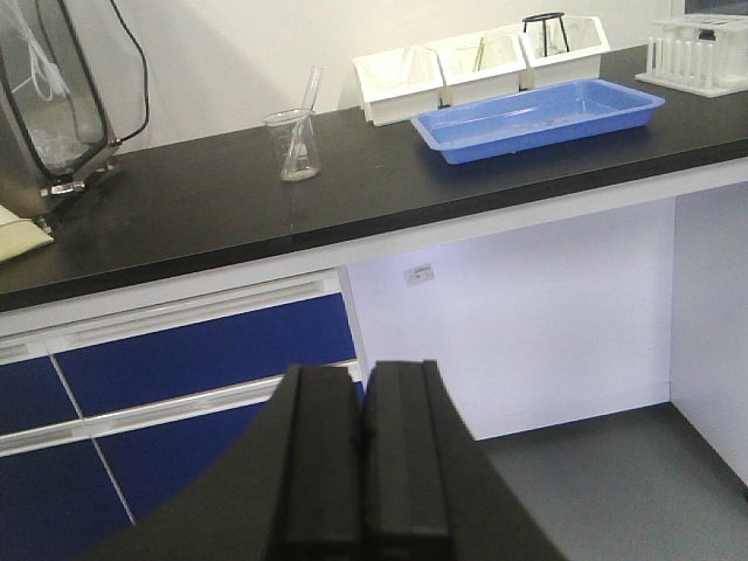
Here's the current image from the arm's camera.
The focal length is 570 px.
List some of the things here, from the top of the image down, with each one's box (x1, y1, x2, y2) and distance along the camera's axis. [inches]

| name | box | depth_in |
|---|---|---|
| white plastic bin | [636, 14, 748, 97] | 35.4 |
| white plastic bin | [500, 15, 610, 89] | 45.3 |
| white plastic bin | [425, 29, 527, 105] | 46.9 |
| white plastic bin | [353, 46, 443, 125] | 51.1 |
| blue plastic tray | [411, 79, 665, 164] | 39.1 |
| clear glass beaker | [263, 109, 321, 182] | 34.9 |
| blue drawer cabinet | [56, 293, 355, 416] | 30.9 |
| blue drawer cabinet | [0, 356, 76, 435] | 31.0 |
| blue drawer cabinet | [0, 441, 130, 561] | 33.8 |

